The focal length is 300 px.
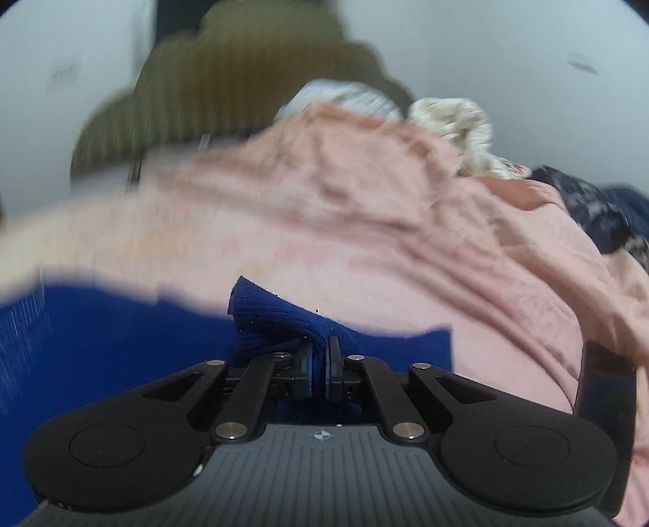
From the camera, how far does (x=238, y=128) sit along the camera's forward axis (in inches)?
53.09

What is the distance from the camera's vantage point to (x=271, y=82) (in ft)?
4.288

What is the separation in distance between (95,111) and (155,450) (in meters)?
1.547

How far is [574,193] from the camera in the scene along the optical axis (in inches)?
15.56

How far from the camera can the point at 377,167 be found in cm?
47.9

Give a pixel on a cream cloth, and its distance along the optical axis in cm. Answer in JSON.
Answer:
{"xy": [454, 121], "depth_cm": 56.6}

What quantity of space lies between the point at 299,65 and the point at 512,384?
1664 millimetres

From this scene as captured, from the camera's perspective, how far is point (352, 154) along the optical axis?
506 mm

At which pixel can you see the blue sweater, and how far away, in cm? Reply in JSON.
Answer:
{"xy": [267, 320], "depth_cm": 12.5}

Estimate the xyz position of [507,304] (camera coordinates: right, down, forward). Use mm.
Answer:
(146, 26, 204)

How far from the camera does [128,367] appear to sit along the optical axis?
0.156 metres

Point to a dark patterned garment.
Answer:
(600,214)

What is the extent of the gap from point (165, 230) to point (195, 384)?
1.070ft

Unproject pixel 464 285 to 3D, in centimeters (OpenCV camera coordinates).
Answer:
(11.8, 1.2, 23.0)

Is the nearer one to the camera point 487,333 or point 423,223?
point 487,333

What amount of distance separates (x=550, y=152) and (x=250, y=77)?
1.652m

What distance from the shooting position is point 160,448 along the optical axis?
0.046 meters

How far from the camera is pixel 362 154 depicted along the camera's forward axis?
0.510 m

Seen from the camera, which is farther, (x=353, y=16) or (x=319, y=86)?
(x=353, y=16)

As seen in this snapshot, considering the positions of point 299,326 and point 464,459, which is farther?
point 299,326
